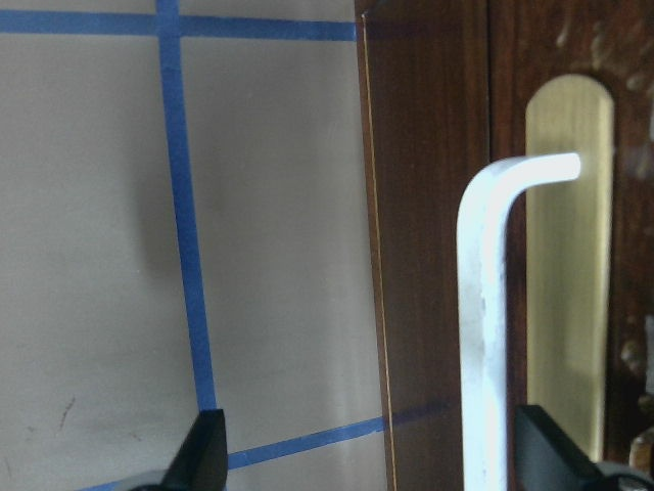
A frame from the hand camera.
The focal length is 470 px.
Query: Does the brass plate @ <569, 257> lie left or right of the jaws?
Result: The brass plate @ <569, 257>? right.
Query: In the gripper's camera frame: up or down to point at the pale bent metal handle @ <481, 306>?
Result: Up, in the image.
Query: can u tell if the pale bent metal handle @ <481, 306> is left or right of gripper
Result: That's right.
